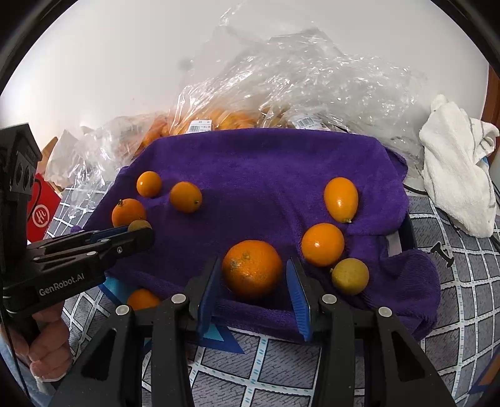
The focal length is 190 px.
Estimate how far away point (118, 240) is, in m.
0.115
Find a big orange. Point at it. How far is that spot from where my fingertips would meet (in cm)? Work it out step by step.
Where the fingertips would meet: pixel (254, 266), depth ≈ 12.9 cm
Big orange: pixel (252, 266), depth ≈ 11.6 cm
Ahead = object depth - fingertip depth = 11.6 - 12.9 = -1.3 cm
Right of the fingertips ≈ -0.2 cm
Down from the fingertips ≈ -0.4 cm
Total distance = √(ahead² + right² + down²) = √((-1.3)² + (-0.2)² + (-0.4)²) = 1.4 cm
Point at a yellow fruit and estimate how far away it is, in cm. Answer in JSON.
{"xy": [349, 274], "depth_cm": 10.8}
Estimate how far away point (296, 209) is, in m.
0.177
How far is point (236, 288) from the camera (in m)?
0.115
